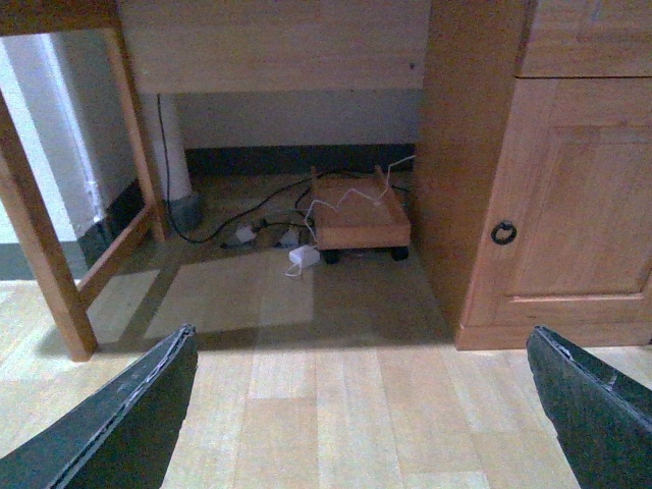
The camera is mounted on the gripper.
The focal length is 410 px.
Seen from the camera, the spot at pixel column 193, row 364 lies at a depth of 98mm.
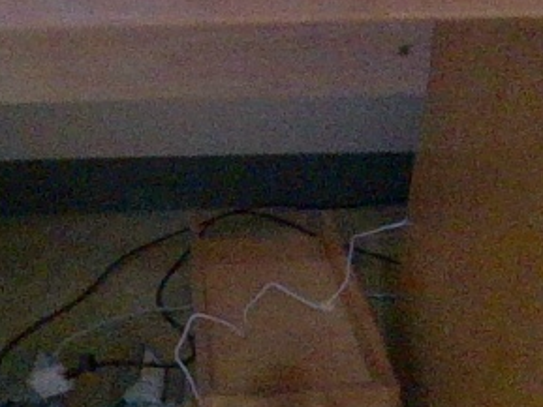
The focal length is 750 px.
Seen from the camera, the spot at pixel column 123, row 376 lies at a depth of 1092mm.
